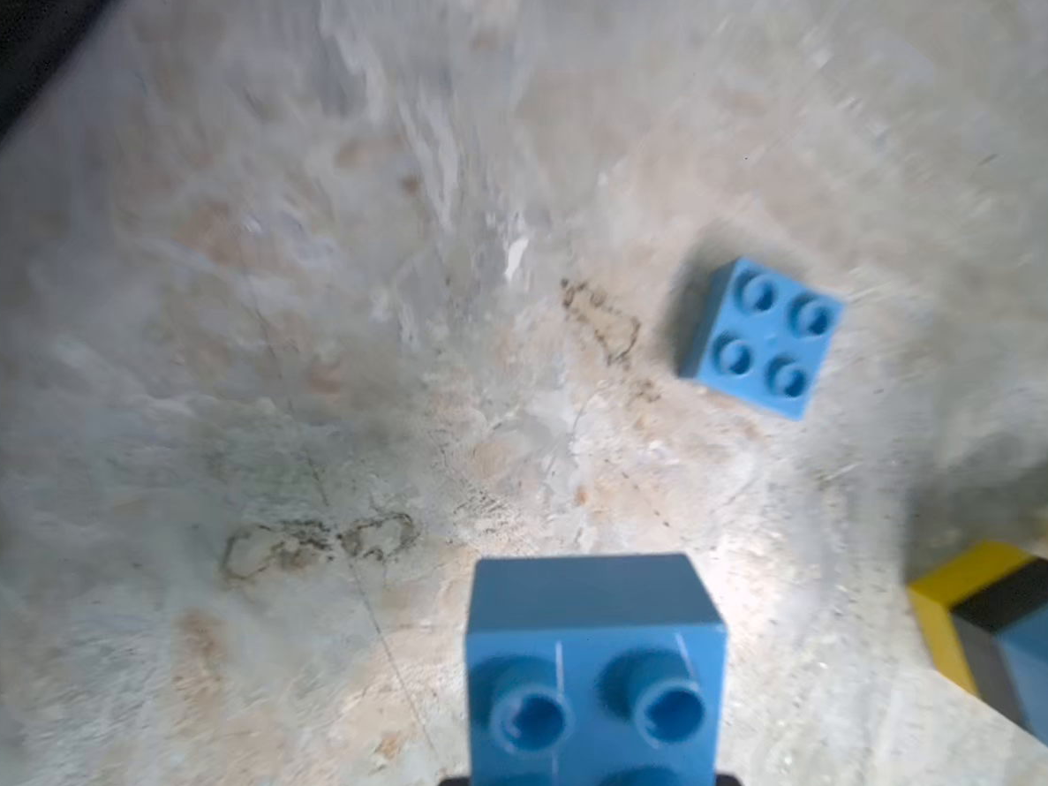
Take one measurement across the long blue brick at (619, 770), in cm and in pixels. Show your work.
True size ≈ 2.9 cm
Edge pixels: (471, 770), (715, 770)
Size in pixels = 715 − 471 = 244 px
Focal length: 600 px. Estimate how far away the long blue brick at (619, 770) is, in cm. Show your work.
Depth = focal length × true size / size in pixels = 600 × 2.9 / 244 = 7.1 cm
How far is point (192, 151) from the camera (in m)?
0.15
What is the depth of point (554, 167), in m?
0.16
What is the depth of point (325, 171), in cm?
15.8
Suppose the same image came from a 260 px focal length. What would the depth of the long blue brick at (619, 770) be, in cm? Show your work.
Depth = focal length × true size / size in pixels = 260 × 2.9 / 244 = 3.1 cm
